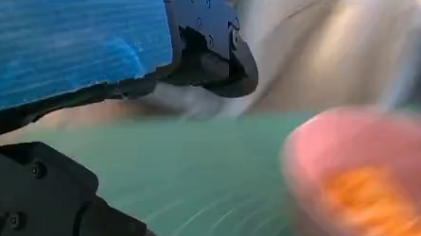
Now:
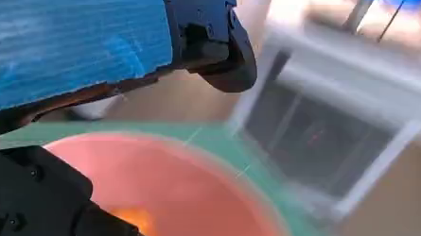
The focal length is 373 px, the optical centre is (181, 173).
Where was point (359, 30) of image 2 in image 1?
out of view
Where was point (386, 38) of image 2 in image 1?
out of view
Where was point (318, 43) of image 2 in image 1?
out of view
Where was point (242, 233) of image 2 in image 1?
out of view
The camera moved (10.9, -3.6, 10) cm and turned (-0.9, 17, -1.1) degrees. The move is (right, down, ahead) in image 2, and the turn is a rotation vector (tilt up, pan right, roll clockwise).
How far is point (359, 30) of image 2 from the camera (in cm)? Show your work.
In image 1: out of view, so can't triangulate
Estimated depth ≈ 100.6 cm
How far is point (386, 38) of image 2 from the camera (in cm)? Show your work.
In image 1: out of view, so can't triangulate
Estimated depth ≈ 100.7 cm
